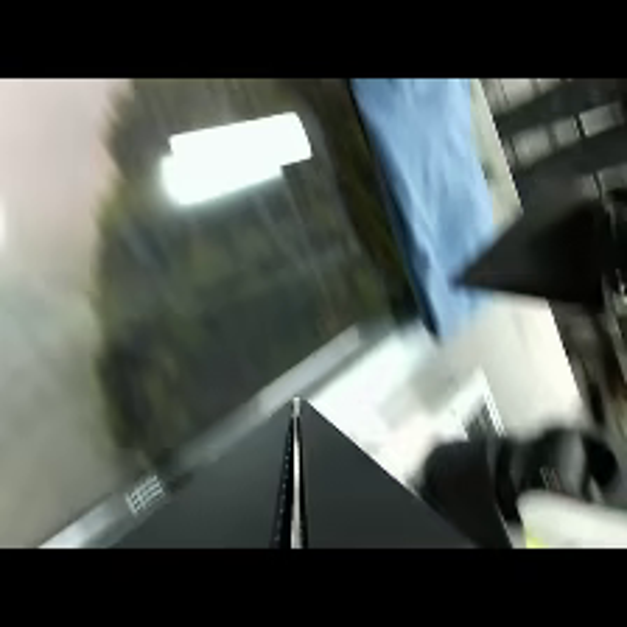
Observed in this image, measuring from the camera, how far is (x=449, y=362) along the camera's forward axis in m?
0.761

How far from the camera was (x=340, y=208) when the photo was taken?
651 millimetres

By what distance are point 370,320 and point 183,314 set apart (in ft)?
0.779

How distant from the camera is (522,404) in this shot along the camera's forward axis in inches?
34.99

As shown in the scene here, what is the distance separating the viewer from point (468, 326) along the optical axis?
0.814 meters

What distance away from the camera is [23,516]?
1.193 ft

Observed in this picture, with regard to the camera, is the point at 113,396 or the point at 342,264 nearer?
the point at 113,396

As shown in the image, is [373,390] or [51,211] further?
[373,390]

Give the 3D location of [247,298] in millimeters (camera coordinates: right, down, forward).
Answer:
(-35, -21, 530)

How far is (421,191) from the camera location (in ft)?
2.386

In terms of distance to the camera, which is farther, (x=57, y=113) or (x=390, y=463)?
(x=390, y=463)

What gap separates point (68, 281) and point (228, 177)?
17.7 centimetres

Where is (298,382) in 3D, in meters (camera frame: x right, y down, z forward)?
(0.005, 0.048, 0.557)

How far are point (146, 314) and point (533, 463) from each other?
14.59 inches

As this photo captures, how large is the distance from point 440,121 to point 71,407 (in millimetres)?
568

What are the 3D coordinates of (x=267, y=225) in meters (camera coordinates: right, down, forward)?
(-0.021, -0.083, 0.564)

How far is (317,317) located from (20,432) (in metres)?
0.289

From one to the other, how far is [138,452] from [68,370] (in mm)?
69

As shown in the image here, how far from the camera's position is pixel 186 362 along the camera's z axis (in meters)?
0.470

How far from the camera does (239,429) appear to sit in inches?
19.54

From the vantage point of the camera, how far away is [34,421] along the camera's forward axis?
0.379 metres
